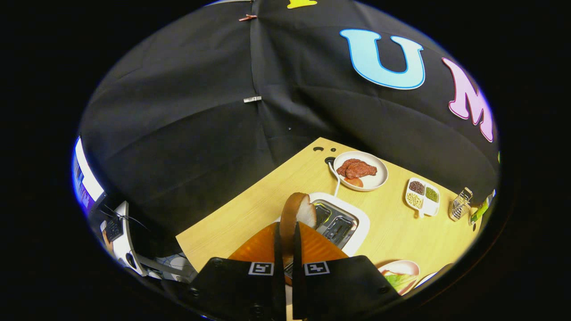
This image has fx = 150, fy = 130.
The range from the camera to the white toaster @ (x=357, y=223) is 18 cm.
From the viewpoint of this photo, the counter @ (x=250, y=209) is 39 cm away.
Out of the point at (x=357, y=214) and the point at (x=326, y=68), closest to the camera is the point at (x=357, y=214).
